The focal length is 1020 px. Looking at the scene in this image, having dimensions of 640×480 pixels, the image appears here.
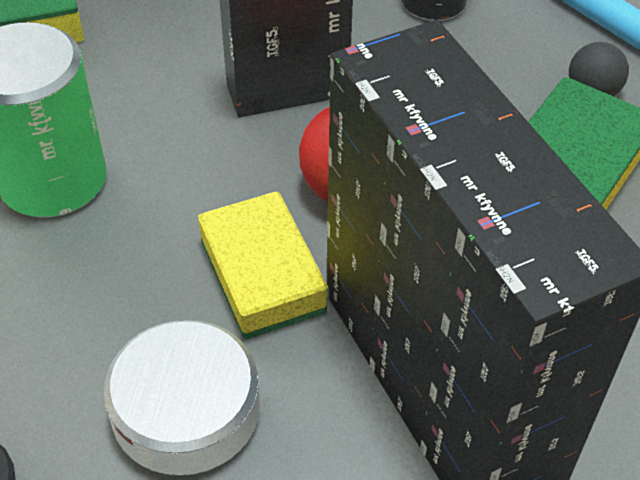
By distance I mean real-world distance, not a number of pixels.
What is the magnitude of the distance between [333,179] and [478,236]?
0.149m

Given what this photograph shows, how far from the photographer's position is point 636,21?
780 mm

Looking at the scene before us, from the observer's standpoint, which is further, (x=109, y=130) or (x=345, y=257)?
(x=109, y=130)

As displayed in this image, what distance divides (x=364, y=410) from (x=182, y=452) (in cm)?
11.2

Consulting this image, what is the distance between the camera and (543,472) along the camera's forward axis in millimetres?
522

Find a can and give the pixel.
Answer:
(46, 123)

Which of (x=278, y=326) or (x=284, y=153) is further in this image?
(x=284, y=153)

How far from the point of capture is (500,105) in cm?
46.8

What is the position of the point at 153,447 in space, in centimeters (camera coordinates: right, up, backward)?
(-8.8, -11.0, -53.9)

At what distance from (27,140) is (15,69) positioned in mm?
43

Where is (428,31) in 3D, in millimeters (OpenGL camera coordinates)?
(53, 102, -501)

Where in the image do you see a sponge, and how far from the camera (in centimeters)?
(262, 265), 62.2 centimeters

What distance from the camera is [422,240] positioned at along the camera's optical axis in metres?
0.466

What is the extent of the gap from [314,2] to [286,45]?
0.038m

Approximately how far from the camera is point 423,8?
803 mm

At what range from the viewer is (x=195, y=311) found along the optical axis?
63.4 centimetres

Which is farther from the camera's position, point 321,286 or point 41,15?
point 41,15

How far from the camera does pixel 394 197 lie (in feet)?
1.573

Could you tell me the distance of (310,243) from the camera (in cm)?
66.9
